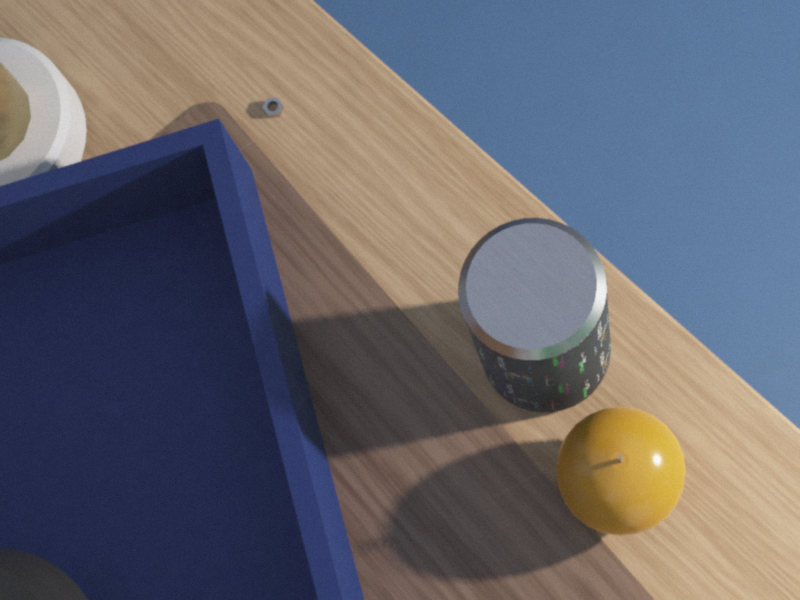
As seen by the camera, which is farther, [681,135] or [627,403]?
[681,135]

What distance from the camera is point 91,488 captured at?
0.870 m

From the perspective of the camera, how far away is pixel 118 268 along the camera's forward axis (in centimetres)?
90.1

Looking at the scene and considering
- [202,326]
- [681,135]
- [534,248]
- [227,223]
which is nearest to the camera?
[534,248]

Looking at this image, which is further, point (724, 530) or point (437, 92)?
point (437, 92)

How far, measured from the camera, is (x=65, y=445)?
2.882 feet

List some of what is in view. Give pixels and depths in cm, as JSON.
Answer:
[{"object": "can", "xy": [537, 313], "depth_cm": 74.2}]

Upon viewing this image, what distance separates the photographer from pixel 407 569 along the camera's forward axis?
840mm

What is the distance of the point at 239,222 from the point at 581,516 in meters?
0.217

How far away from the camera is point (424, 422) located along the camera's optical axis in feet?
2.817

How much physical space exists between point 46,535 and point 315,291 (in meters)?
0.187

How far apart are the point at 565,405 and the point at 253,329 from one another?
161 millimetres

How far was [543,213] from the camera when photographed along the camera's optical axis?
0.882 metres

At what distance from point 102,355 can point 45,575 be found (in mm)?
147

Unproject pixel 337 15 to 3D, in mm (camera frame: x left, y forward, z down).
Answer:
(60, 1632, -275)

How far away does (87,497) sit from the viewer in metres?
0.869

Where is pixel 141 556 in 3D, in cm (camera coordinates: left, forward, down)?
(13.1, 85.7, 13.0)

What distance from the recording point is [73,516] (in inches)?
34.16
